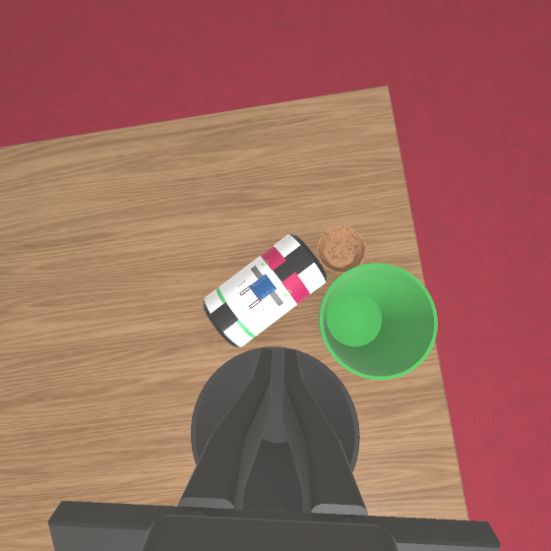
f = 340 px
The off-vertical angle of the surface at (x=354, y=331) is 90°.
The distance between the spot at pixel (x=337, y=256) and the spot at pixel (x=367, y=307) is 2.7in.
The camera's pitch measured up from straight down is 8°.
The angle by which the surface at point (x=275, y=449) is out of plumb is 39°.
